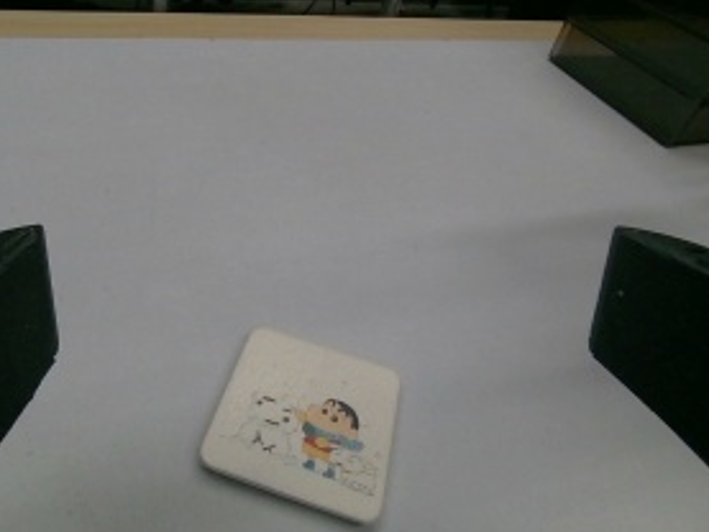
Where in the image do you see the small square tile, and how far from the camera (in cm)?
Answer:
<300, 441>, 18cm
